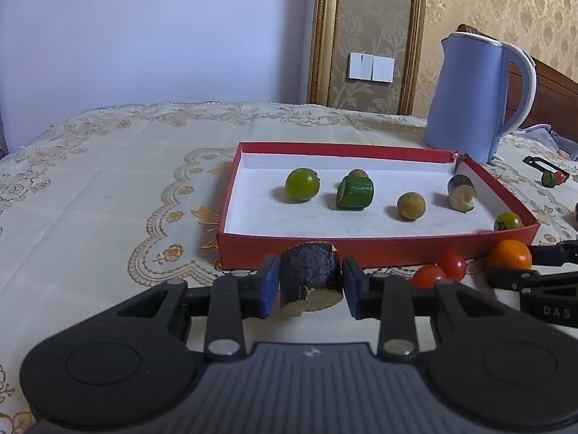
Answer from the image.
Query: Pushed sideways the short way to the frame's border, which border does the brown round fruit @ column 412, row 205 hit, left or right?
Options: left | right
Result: right
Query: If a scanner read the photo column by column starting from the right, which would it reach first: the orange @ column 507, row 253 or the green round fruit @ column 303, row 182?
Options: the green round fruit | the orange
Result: the orange
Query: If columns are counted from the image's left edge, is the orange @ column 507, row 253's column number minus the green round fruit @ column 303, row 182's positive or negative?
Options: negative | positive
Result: positive
